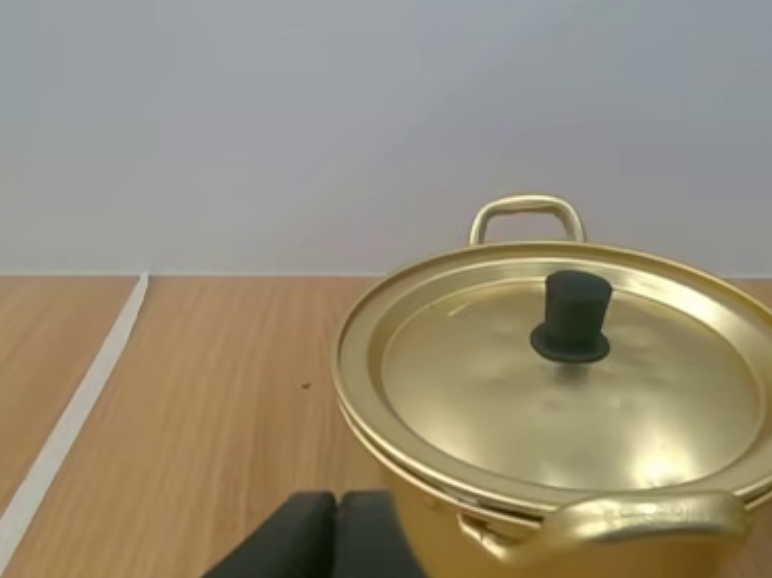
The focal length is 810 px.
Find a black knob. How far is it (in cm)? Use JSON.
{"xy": [571, 337], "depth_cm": 27.7}
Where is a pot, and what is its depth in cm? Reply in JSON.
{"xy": [579, 410], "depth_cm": 25.9}
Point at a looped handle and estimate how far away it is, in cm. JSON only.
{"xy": [525, 202], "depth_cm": 36.7}
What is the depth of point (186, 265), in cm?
49.6
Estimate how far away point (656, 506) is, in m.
0.19
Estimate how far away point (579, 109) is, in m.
0.45
